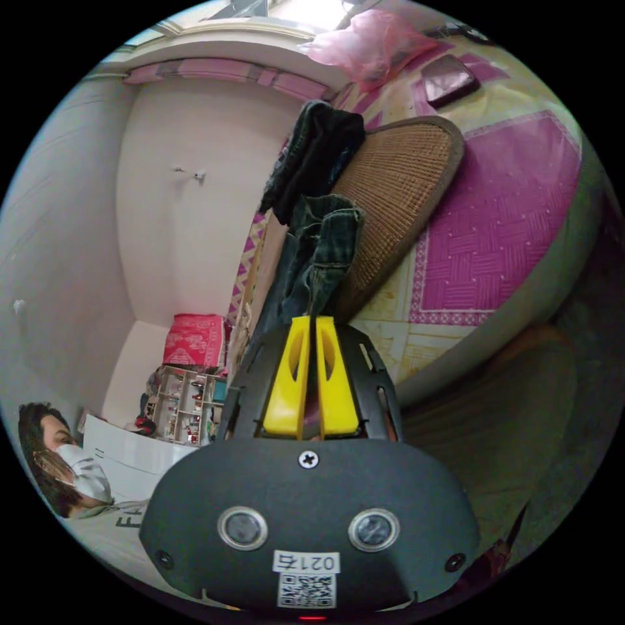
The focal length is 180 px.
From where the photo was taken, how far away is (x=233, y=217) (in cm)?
188.3

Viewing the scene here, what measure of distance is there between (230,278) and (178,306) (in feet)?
3.914

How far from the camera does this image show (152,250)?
1.894 metres

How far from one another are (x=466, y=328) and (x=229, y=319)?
3.327 m

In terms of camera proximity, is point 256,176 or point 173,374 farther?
point 173,374

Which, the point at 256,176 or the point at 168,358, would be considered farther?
the point at 168,358

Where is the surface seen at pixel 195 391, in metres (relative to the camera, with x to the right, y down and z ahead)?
(-1.956, 1.244, 2.569)

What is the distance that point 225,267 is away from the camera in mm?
2351

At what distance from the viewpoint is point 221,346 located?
9.076ft

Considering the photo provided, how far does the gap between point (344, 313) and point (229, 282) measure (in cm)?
266.0

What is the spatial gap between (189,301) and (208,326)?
21.01 inches

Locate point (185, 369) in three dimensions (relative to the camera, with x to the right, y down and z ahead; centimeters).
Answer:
(-211.0, 86.8, 255.2)

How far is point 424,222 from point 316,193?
357 mm

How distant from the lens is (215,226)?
6.294 ft

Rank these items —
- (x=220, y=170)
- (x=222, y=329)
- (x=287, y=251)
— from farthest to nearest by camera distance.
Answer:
(x=222, y=329), (x=220, y=170), (x=287, y=251)

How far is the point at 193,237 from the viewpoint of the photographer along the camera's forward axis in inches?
76.53

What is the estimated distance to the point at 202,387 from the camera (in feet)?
8.626

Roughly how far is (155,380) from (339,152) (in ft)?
11.682

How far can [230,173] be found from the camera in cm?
151.4

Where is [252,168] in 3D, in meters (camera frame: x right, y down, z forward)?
(-0.645, -1.578, 1.521)

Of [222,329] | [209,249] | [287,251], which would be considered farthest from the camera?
[222,329]

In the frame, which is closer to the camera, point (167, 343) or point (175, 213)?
point (175, 213)

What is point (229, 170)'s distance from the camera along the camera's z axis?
4.881ft
